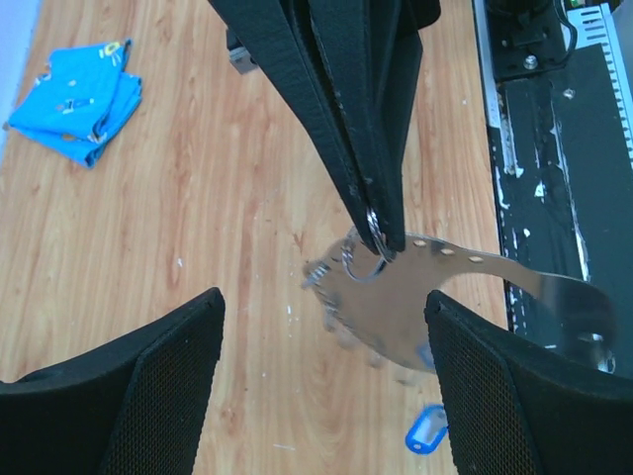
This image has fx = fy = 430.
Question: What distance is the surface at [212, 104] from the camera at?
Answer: 56.6 centimetres.

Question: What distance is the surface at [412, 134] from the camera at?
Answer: 46.3 centimetres.

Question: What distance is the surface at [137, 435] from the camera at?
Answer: 8.5 centimetres.

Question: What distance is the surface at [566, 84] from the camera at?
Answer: 42.3 centimetres.

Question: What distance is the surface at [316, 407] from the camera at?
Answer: 41.0 centimetres.

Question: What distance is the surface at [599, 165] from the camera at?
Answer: 39.1 centimetres.

